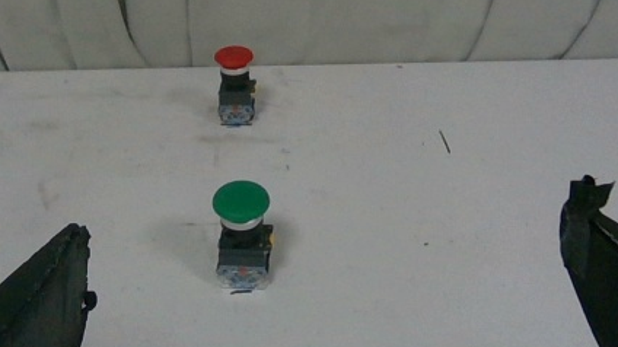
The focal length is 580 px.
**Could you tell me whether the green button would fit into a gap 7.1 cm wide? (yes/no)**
Yes.

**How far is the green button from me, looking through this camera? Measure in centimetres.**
37.8 cm.

